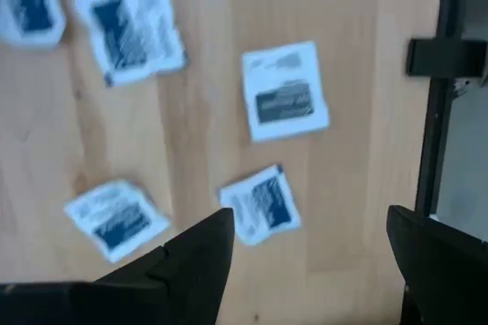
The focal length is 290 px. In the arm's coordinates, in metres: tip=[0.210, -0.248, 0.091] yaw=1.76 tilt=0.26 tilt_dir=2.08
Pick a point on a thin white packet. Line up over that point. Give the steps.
Thin white packet: pixel (258, 197)
Going straight down, the gripper lands at: (263, 158)
Offset right in the image: about -0.005 m
Offset up in the image: about -0.027 m
Image right, in the arm's axes = (cos(yaw), sin(yaw)) = (cos(1.76), sin(1.76)) = (-0.188, 0.982)
Image up, in the arm's axes = (-sin(yaw), cos(yaw)) = (-0.982, -0.188)
Move = offset right * image right + offset up * image up = -0.005 * (-0.188, 0.982) + (-0.027) * (-0.982, -0.188) = (0.027, 0.000) m
Target = tip + move = (0.210, -0.248) + (0.027, 0.000) = (0.237, -0.248) m
Length of the move = sqrt(0.027^2 + 0.000^2) = 0.027 m
Already lined up (within 0.02 m)? 0.027 >= 0.02, so no
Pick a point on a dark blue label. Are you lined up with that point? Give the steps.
Dark blue label: pixel (129, 221)
Going straight down, the gripper lands at: (263, 158)
Offset right in the image: about -0.088 m
Offset up in the image: about -0.036 m
Image right, in the arm's axes = (cos(yaw), sin(yaw)) = (cos(1.76), sin(1.76)) = (-0.188, 0.982)
Image up, in the arm's axes = (-sin(yaw), cos(yaw)) = (-0.982, -0.188)
Move = offset right * image right + offset up * image up = -0.088 * (-0.188, 0.982) + (-0.036) * (-0.982, -0.188) = (0.052, -0.080) m
Target = tip + move = (0.210, -0.248) + (0.052, -0.080) = (0.262, -0.328) m
Length of the move = sqrt(0.052^2 + (-0.080)^2) = 0.095 m
Lined up (within 0.02 m)? 0.095 >= 0.02, so no
